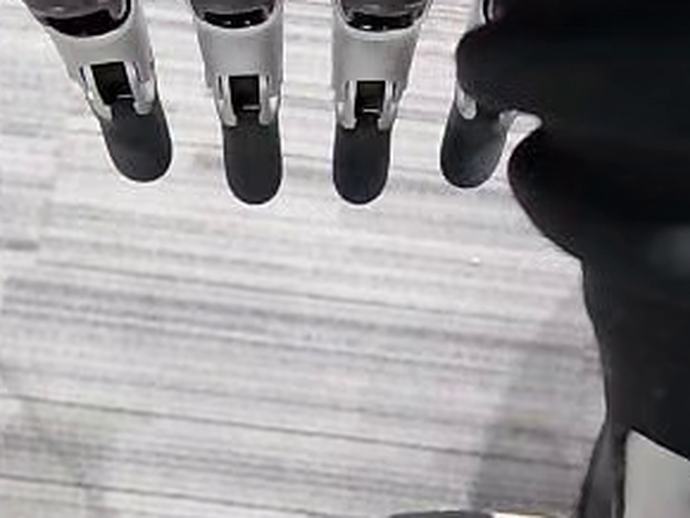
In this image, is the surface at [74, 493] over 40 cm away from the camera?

yes

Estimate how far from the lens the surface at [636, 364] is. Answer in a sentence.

It's roughly 6.8 cm from the lens.

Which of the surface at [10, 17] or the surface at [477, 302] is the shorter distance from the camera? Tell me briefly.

The surface at [477, 302], I think.

